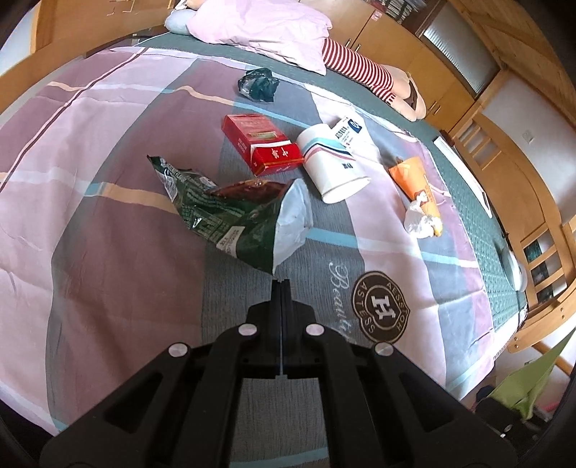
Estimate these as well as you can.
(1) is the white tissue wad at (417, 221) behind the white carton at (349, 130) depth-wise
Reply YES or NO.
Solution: NO
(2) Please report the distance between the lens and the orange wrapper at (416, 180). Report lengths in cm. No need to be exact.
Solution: That's 31 cm.
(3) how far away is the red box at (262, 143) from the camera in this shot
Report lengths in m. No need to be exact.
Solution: The red box at (262, 143) sits about 0.23 m away.
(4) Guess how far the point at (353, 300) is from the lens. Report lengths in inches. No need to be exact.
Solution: I'd say 8 in.
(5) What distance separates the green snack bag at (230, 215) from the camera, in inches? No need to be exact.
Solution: Estimated at 5 in.
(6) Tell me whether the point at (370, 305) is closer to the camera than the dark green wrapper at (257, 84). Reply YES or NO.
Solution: YES
